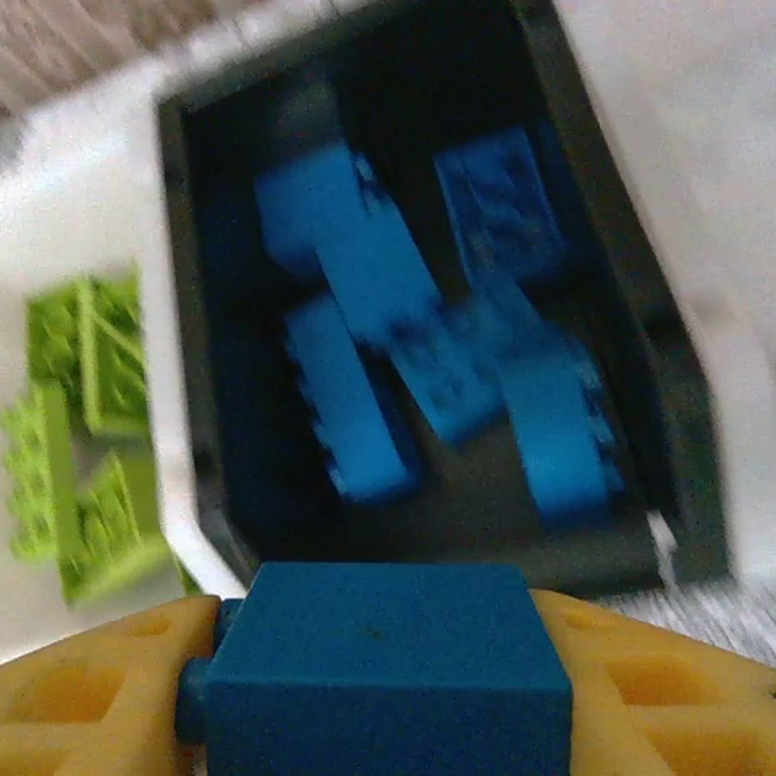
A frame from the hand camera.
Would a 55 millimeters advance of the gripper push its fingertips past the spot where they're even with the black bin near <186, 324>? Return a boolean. False
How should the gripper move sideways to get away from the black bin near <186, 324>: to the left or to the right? Right
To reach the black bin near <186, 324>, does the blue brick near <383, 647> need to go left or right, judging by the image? Left
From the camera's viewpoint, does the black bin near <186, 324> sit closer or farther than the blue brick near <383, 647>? Farther
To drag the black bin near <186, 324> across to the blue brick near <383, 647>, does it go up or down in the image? Down
